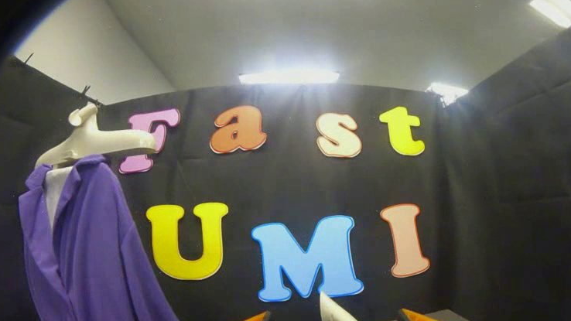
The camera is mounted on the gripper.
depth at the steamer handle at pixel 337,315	436 mm.
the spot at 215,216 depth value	848 mm.
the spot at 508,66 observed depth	627 mm.
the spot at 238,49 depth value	2510 mm.
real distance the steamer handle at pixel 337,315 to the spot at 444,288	561 mm.
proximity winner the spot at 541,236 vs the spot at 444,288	The spot at 541,236.
